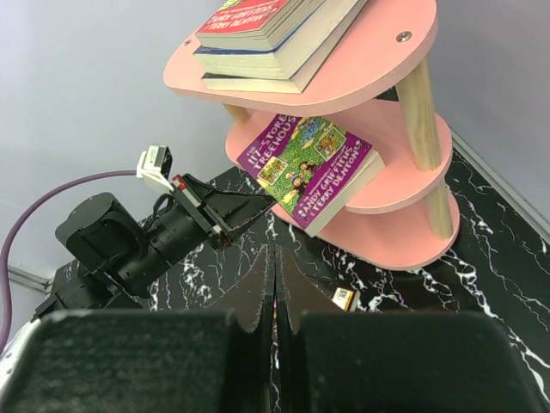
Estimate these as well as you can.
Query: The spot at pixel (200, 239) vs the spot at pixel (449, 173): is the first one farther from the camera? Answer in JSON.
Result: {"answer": false}
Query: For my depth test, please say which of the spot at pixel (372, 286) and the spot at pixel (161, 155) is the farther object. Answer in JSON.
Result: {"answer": "spot at pixel (372, 286)"}
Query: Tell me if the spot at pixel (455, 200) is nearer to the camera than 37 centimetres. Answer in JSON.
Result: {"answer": false}
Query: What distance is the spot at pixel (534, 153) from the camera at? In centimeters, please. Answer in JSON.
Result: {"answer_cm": 45.2}
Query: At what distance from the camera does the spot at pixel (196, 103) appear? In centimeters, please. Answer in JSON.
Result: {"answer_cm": 75.1}
